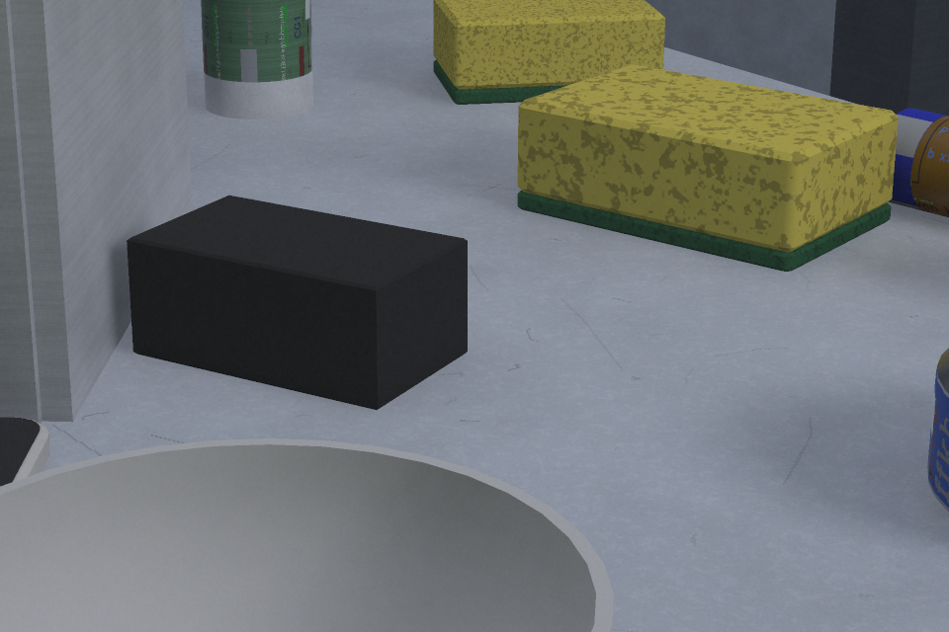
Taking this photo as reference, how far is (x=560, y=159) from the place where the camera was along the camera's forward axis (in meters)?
0.675

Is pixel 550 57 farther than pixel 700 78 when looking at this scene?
Yes

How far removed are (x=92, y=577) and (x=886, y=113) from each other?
0.361 meters

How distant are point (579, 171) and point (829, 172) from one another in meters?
0.084

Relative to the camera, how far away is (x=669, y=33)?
3.850m

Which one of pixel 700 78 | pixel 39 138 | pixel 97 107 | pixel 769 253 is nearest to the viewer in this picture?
pixel 39 138

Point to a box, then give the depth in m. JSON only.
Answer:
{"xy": [300, 299], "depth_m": 0.531}

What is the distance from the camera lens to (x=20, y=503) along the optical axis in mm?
390

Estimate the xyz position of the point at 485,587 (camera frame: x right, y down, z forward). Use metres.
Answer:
(0.002, 0.052, 0.390)

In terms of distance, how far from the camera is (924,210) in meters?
0.687

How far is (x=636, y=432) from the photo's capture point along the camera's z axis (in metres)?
0.518

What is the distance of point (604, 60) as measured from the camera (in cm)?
82.6

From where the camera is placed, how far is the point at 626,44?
82.6cm

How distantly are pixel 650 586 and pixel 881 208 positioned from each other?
0.271 m

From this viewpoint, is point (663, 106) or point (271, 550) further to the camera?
point (663, 106)

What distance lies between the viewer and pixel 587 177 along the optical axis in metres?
0.670

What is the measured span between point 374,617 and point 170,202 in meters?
0.275

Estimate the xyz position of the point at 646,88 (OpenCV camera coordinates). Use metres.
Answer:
(0.059, -0.078, 0.696)
